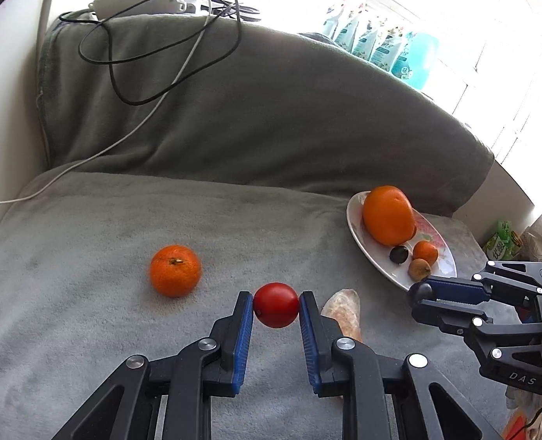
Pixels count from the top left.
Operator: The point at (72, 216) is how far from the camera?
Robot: 0.188 m
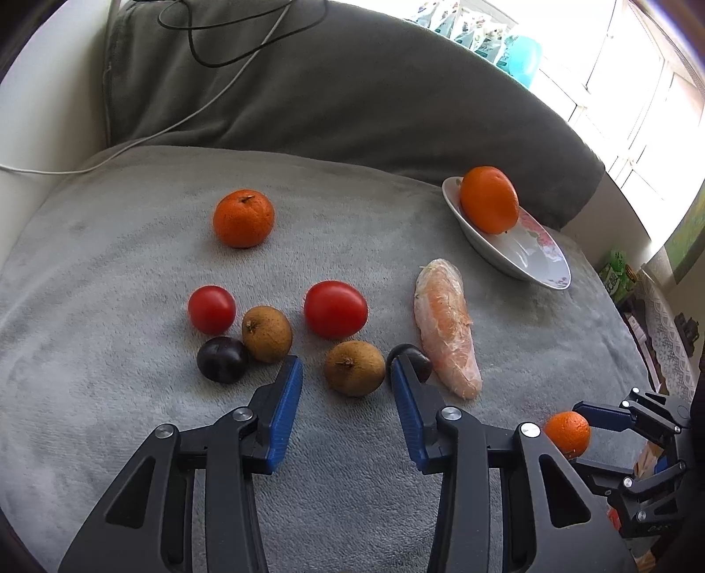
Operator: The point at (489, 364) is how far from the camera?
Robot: 0.162 m
